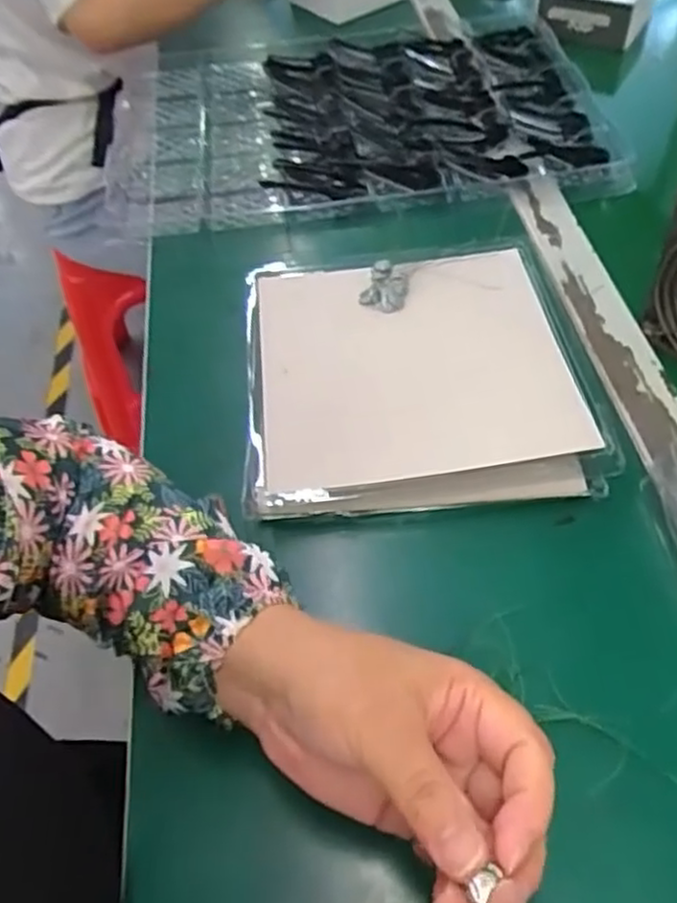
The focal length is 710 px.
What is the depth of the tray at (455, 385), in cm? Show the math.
Edges: (246, 454), (622, 454)
Actual span ≈ 23.9 cm
Span in the image = 622 - 246 = 376 px
Distance from the camera = focal length · actual span / span in the image = 710 · 23.9 / 376 = 45.1 cm
